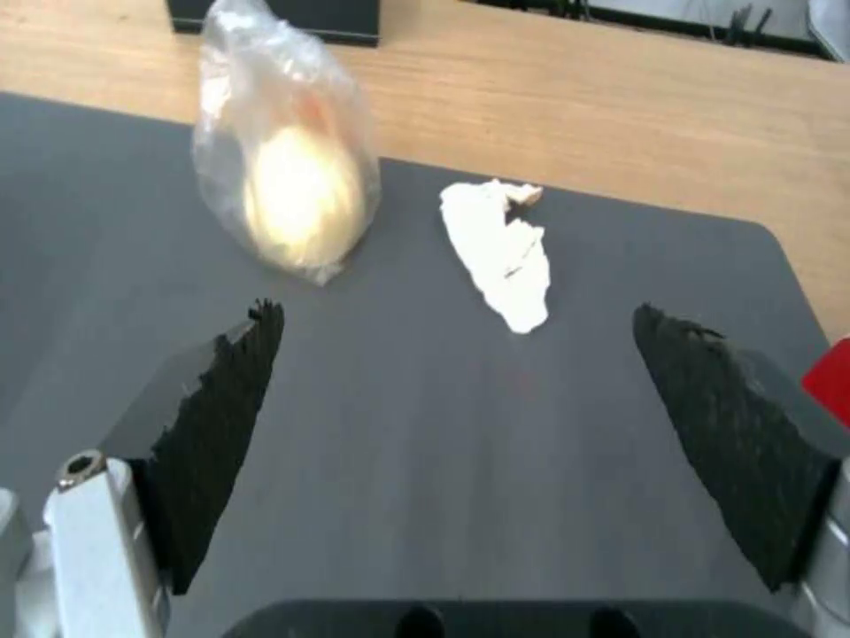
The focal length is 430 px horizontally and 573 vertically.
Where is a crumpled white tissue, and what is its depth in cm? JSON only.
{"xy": [505, 257], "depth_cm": 27.3}
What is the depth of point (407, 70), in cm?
41.3
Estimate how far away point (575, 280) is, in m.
0.289
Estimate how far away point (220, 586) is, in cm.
18.0
